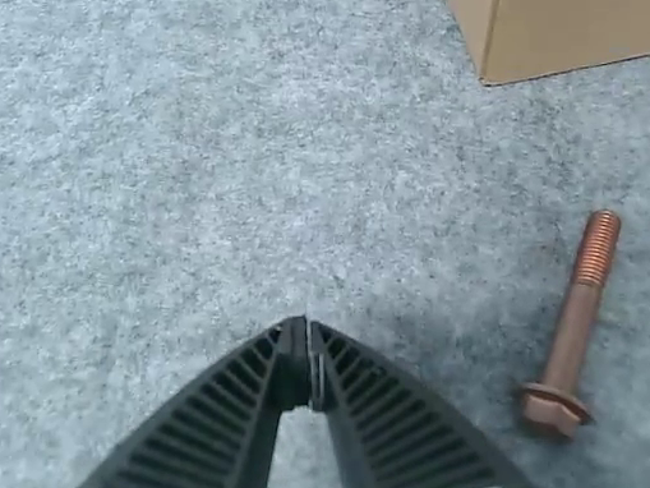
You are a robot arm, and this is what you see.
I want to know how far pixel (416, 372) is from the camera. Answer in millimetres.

Roughly 173 mm.

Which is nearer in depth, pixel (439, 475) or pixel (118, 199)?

Pixel (439, 475).

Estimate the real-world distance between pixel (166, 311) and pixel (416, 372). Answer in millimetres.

Roughly 83 mm.

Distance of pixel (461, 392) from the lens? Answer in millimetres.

Roughly 169 mm.

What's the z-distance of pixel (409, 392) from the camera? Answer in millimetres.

Roughly 98 mm.

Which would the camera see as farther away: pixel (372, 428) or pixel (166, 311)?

Pixel (166, 311).

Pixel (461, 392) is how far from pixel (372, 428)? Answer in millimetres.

Roughly 85 mm.

